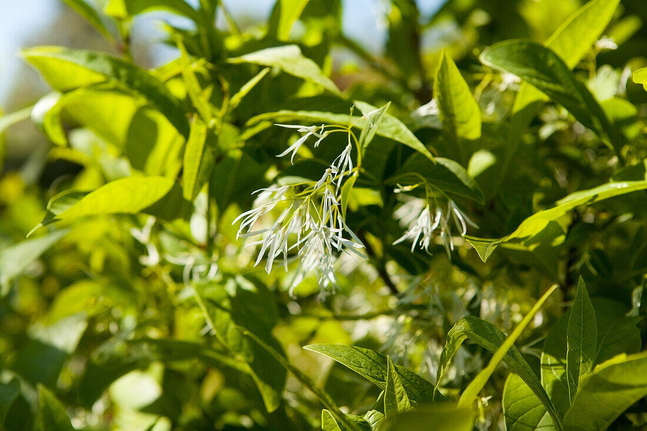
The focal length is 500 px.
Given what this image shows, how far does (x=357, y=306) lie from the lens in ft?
1.39

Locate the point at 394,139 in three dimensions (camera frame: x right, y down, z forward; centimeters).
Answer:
(4, -4, 25)

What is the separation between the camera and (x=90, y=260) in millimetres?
624

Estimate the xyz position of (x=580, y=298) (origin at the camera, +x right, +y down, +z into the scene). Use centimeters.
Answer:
(12, 4, 23)

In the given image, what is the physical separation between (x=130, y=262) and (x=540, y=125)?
0.39 m

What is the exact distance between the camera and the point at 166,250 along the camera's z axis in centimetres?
41

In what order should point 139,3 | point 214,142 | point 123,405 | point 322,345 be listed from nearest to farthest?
1. point 322,345
2. point 214,142
3. point 139,3
4. point 123,405

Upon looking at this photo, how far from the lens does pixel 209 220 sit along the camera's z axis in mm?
355

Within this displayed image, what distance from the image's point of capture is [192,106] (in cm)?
37

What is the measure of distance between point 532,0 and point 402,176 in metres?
0.40

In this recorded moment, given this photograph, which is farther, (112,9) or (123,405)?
(123,405)

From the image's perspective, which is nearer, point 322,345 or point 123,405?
point 322,345

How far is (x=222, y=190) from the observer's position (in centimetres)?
35

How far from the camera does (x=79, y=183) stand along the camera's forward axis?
0.60 m

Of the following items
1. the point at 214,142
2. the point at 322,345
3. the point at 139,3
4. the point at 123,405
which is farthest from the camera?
the point at 123,405

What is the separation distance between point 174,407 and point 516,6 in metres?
0.57

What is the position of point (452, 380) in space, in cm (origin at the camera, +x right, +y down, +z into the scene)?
(8, 11, 32)

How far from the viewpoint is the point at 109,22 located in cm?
42

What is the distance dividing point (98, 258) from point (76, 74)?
0.82 ft

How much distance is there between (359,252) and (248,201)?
0.50 ft

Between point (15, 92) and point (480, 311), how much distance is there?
3037 mm

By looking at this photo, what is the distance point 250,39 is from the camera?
0.36m
